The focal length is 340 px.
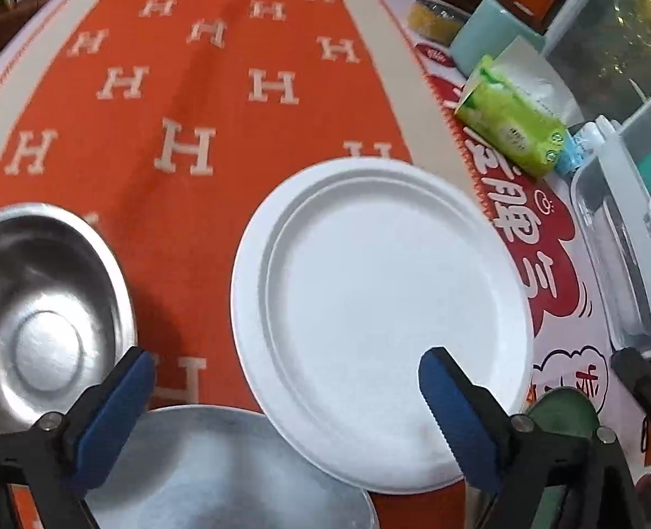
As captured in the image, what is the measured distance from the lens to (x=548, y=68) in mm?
271

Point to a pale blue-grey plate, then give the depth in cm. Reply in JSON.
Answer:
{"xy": [231, 507], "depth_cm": 14.6}

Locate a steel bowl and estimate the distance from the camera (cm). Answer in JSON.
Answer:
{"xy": [27, 324], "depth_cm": 14.8}

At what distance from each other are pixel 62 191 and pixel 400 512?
0.321m

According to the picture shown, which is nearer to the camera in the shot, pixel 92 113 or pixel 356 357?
pixel 356 357

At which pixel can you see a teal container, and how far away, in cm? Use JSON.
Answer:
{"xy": [491, 32], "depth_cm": 31.6}

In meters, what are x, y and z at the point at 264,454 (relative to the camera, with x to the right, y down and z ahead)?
(-0.029, 0.100, 0.157)

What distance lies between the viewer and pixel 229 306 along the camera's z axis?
195mm

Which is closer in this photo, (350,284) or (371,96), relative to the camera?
(350,284)

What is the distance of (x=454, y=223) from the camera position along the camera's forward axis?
0.854 ft

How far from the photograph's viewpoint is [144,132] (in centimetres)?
22.4

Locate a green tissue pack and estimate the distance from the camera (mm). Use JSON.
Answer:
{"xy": [507, 126], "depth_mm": 303}

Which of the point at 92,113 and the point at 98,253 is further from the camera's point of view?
the point at 92,113

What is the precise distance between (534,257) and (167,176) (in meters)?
0.332

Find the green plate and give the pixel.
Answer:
[562, 413]

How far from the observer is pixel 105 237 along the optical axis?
0.610ft

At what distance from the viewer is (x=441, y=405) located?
0.097 meters

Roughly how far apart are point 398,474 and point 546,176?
1.266ft

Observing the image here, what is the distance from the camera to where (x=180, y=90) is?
9.79 inches

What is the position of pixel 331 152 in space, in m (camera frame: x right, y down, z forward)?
(0.006, -0.089, 0.263)

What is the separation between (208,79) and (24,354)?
0.269m

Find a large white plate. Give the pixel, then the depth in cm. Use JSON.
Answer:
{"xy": [388, 319], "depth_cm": 21.5}

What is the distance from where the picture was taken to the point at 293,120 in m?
0.266
